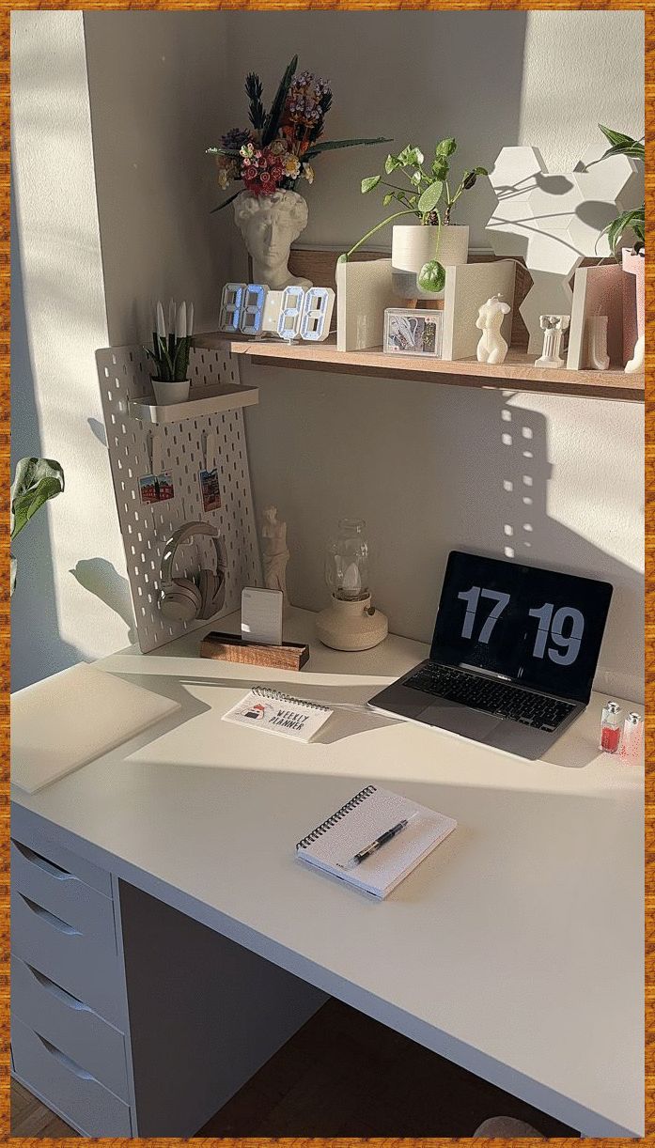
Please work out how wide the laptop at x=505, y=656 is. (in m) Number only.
0.34
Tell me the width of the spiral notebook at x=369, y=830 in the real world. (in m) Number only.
0.16
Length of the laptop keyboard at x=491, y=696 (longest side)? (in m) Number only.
0.28
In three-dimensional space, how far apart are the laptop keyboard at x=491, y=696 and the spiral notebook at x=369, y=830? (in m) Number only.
0.46
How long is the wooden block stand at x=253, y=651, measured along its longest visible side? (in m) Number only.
0.20
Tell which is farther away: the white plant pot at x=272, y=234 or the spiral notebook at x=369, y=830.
white plant pot
